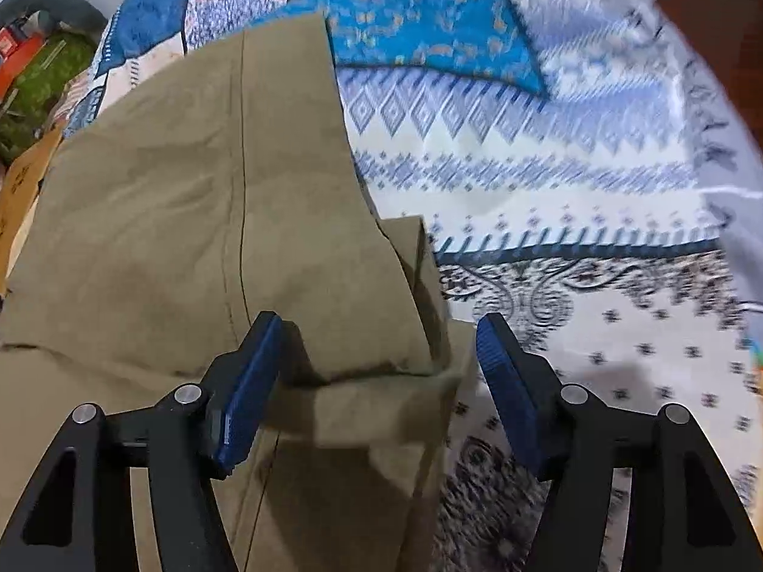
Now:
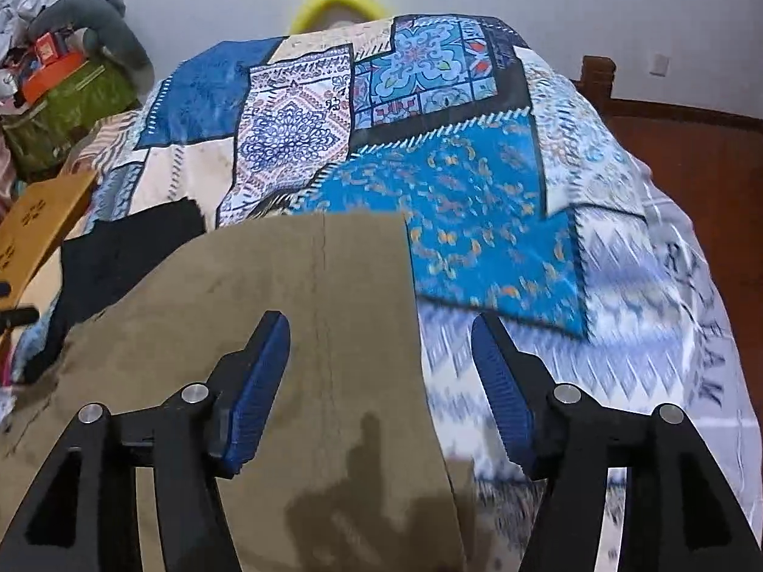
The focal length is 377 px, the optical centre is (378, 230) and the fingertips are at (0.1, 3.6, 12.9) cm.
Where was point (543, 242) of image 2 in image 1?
[481, 19]
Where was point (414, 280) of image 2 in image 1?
[333, 57]
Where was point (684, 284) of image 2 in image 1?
[650, 38]
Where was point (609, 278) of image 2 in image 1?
[558, 36]
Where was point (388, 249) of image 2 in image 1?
[306, 40]
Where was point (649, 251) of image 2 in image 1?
[595, 3]
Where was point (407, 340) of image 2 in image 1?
[326, 106]
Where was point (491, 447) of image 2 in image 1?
[450, 216]
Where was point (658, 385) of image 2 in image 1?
[647, 142]
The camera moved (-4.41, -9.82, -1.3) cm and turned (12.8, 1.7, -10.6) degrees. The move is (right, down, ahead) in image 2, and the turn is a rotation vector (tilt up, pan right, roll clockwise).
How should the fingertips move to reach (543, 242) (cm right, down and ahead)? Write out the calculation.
Same point in image 1: (481, 19)
Lens distortion: too large to triangulate
Depth by eye ≈ 29.6 cm
Right of the camera ≈ 14.0 cm
Down from the camera ≈ 1.0 cm
Offset = (right, down, depth) − fingertips = (14.0, 1.0, 29.6) − (0.1, 3.6, 12.9) = (13.9, -2.6, 16.7) cm
Is that point where the fingertips would close? no
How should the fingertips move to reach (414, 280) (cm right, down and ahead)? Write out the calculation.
Same point in image 1: (333, 57)
Lens distortion: too large to triangulate
Depth by eye ≈ 24.9 cm
Right of the camera = (x − centre x) × depth ÷ focal length = (414 − 378) × 24.9 ÷ 377 = 2.4 cm
Down from the camera = (y − centre y) × depth ÷ focal length = (280 − 230) × 24.9 ÷ 377 = 3.3 cm
Offset = (right, down, depth) − fingertips = (2.4, 3.3, 24.9) − (0.1, 3.6, 12.9) = (2.3, -0.3, 12.0) cm
Is that point where the fingertips would close? no
